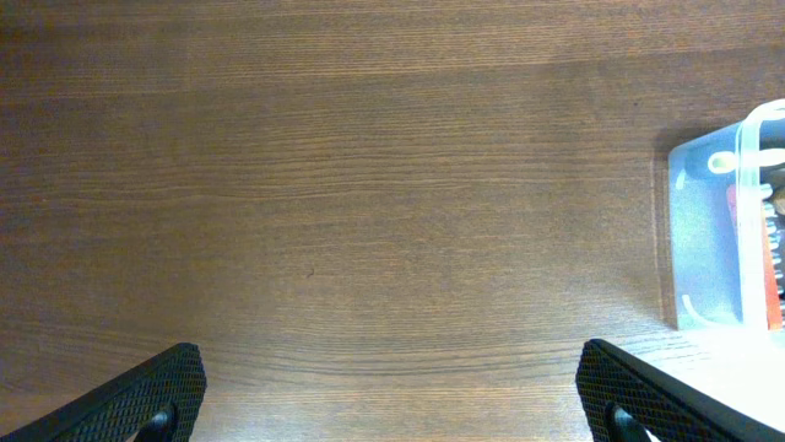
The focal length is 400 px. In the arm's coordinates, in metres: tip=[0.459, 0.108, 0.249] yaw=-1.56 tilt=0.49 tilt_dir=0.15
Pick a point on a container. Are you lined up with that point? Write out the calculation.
Container: at (718, 243)
Spot straight below the gripper: (414, 268)
Gap right in the image ≈ 0.257 m
Gap up in the image ≈ 0.023 m
Image right, in the arm's axes = (cos(yaw), sin(yaw)) = (cos(-1.56), sin(-1.56)) = (0.011, -1.000)
Image up, in the arm's axes = (-sin(yaw), cos(yaw)) = (1.000, 0.011)
Move = gap right × image right + gap up × image up = 0.257 × (0.011, -1.000) + 0.023 × (1.000, 0.011) = (0.026, -0.257) m
New position = tip + move = (0.459, 0.108) + (0.026, -0.257) = (0.485, -0.149) m
Distance to move = √(0.026² + (-0.257)²) = 0.258 m
Lined up (within 0.02 m)? 0.258 ≥ 0.02, so no
